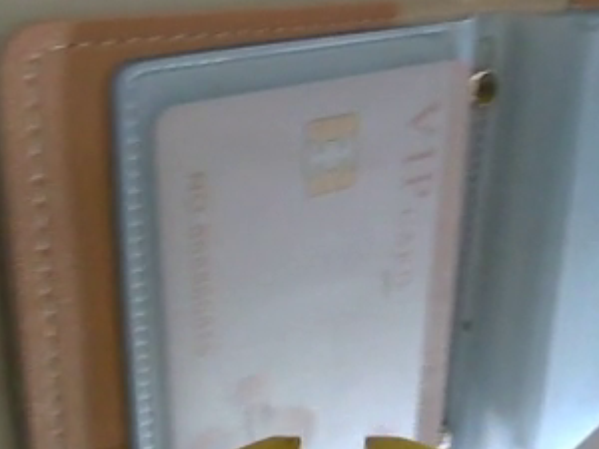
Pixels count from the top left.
Estimate depth: the point at x=246, y=390. Around 11.3 cm.
Range to the point at x=362, y=74? 10.7 cm, roughly.
i need the depth for the point at x=278, y=0 Roughly 10.6 cm.
Which is more close to camera, the point at x=428, y=198 or the point at x=34, y=184? The point at x=34, y=184.
What's the depth to the point at x=360, y=124? It's 10.9 cm away.
What is the depth value of the point at x=122, y=418? The point at x=122, y=418 sits about 10.7 cm away.
